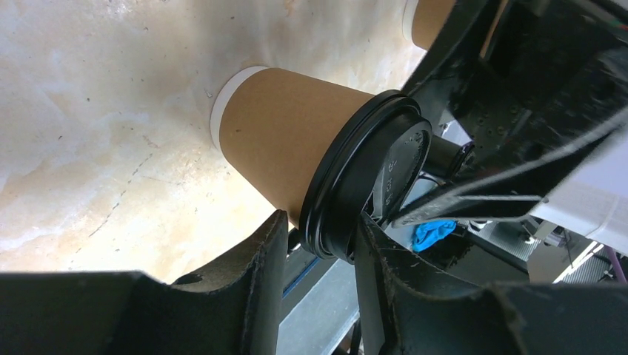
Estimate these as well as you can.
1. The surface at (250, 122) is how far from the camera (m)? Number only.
0.156
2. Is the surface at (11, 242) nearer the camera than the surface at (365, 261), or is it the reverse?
surface at (365, 261)
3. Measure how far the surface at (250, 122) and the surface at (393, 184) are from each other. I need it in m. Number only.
0.076
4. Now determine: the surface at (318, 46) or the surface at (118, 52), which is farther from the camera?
surface at (318, 46)
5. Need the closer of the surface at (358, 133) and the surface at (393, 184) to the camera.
surface at (358, 133)
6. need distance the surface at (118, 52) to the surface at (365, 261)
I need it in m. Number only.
0.125
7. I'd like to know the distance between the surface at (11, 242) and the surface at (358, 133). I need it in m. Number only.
0.148
